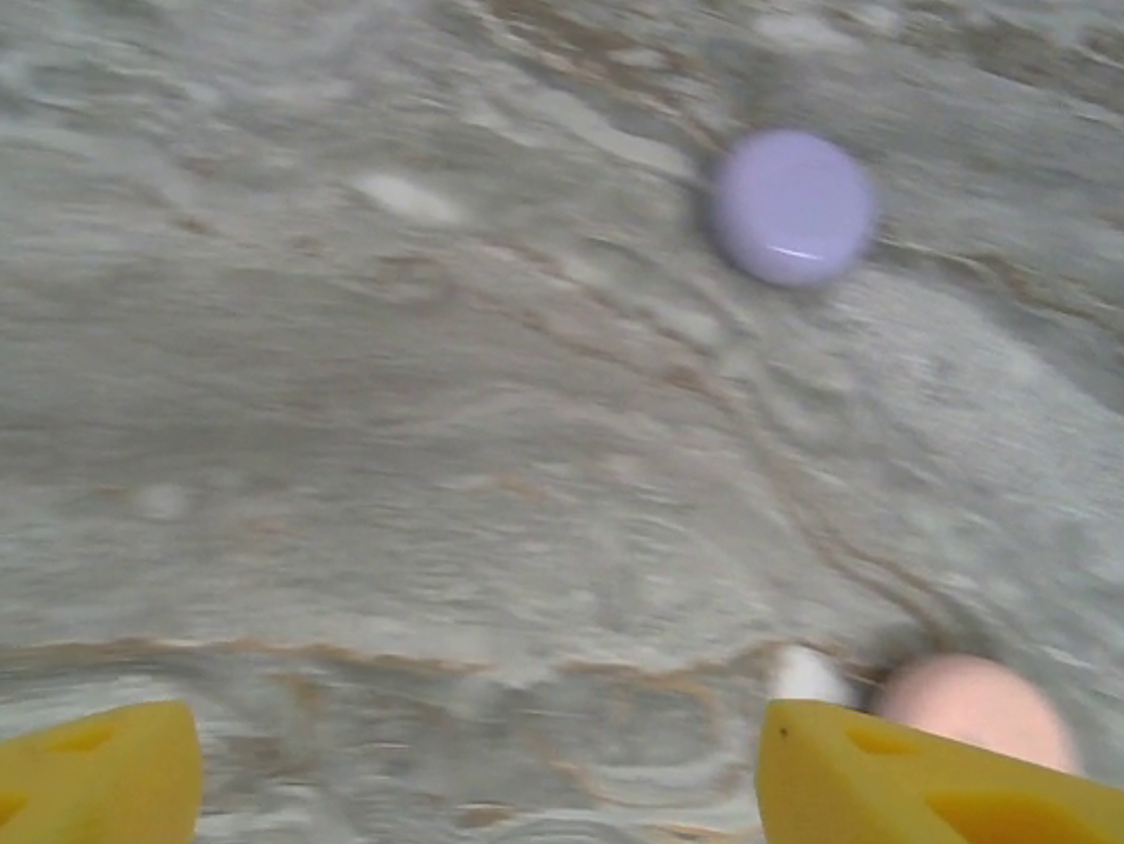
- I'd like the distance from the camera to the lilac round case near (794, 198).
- Approximately 10 inches.
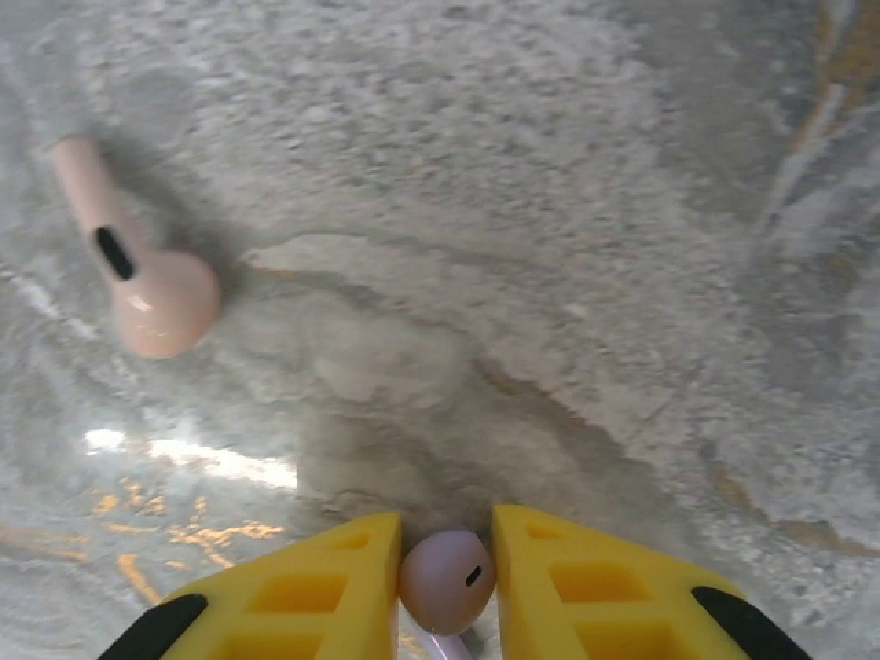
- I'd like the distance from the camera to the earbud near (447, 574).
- Approximately 3 inches.
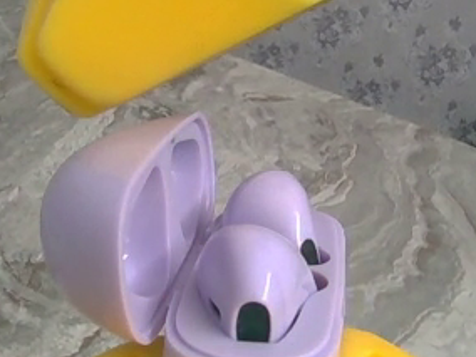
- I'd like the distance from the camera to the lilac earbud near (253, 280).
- Approximately 3 inches.
